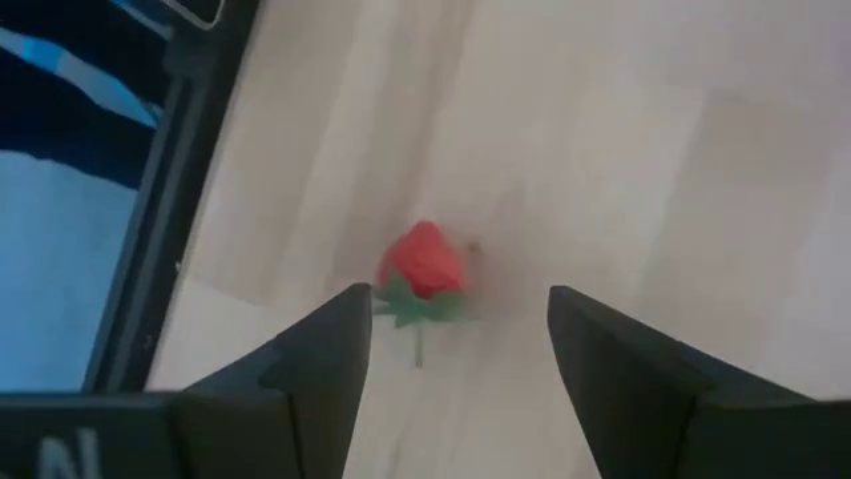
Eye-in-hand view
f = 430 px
The side-to-side move that centers the gripper on the strawberry @ (423, 261) is 11 mm left.
The strawberry @ (423, 261) appears at a camera distance of 169 mm.
